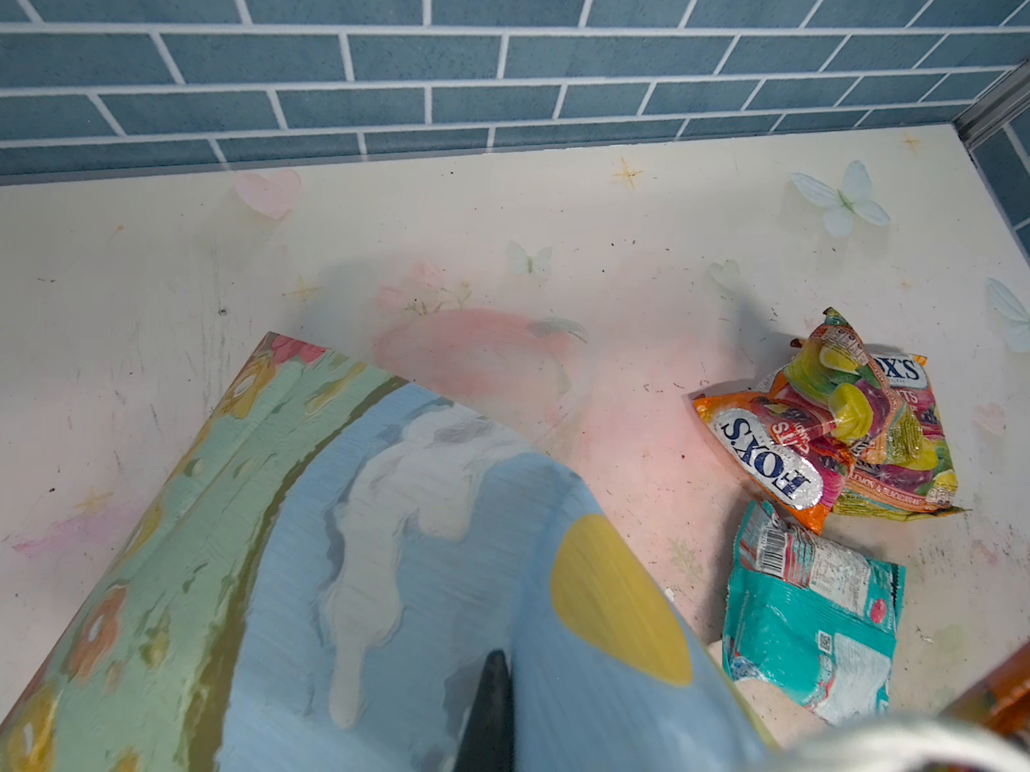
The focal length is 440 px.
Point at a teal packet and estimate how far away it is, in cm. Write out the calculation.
Location: (815, 600)
Opposite edges: (729, 581), (892, 655)
Size in the image = sqrt((892 - 729)^2 + (655 - 581)^2) = 179 px
Real size ≈ 13.7 cm
Depth = focal length * real size / size in the image = 440 * 13.7 / 179 = 33.7 cm
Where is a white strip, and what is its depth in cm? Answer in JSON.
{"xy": [154, 36], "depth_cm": 30.7}
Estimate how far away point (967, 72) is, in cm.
51.4
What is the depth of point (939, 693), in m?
0.363
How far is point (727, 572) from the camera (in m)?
0.360
